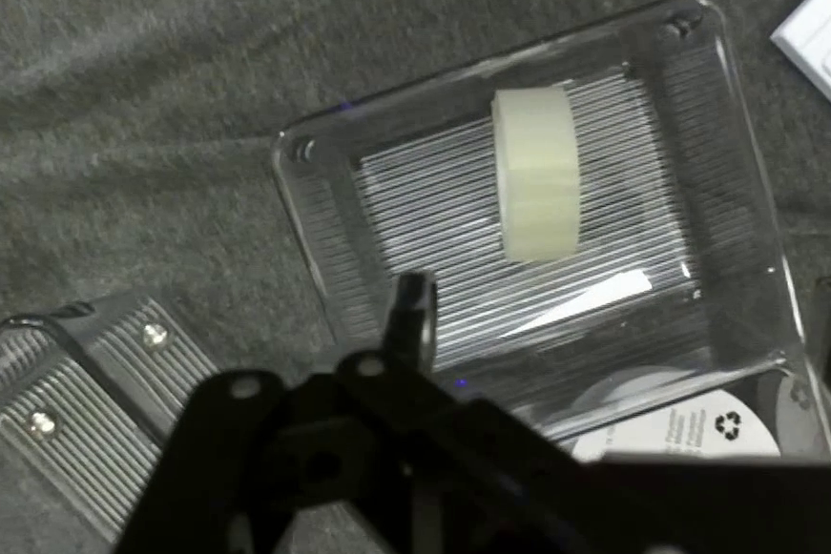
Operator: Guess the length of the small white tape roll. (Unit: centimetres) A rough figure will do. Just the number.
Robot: 5
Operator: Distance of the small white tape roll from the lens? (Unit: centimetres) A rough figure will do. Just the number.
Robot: 20
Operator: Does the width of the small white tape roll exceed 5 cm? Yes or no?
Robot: no
